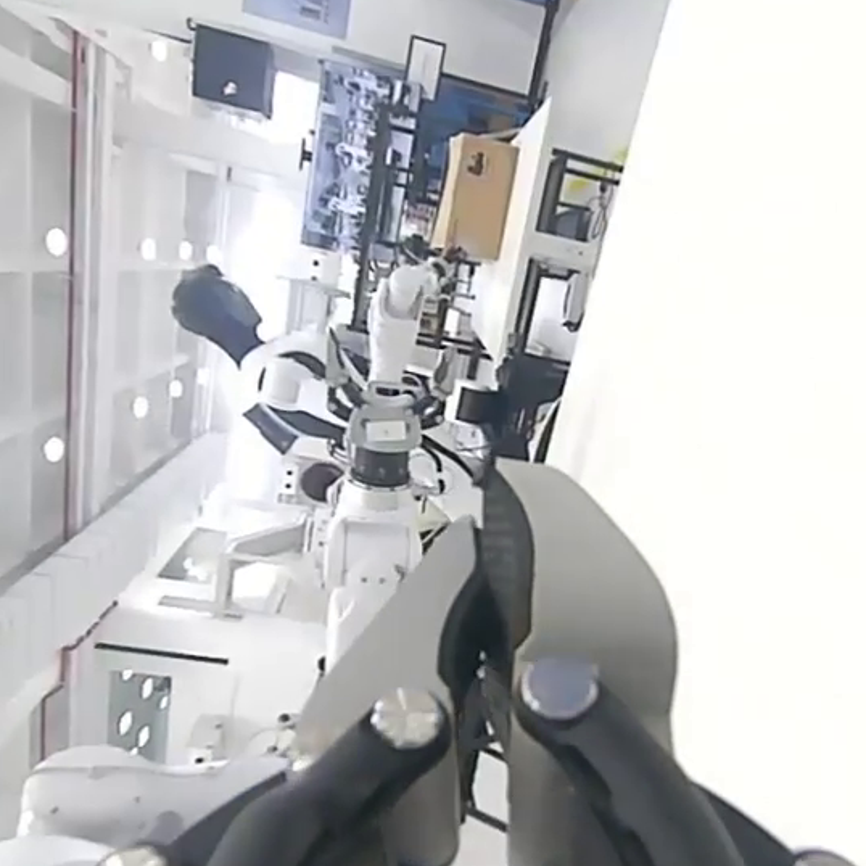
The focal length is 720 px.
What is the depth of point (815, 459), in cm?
35.3
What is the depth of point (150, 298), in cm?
525.3
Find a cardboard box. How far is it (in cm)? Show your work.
Position in the image: (482, 166)
Opposite edges: (464, 249), (486, 139)
Span in the image = sqrt((486 - 464)^2 + (249 - 139)^2) = 112 px
Real span: about 28.9 cm
Depth = focal length * real span / span in the image = 720 * 28.9 / 112 = 185.8 cm
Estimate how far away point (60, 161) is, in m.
4.34
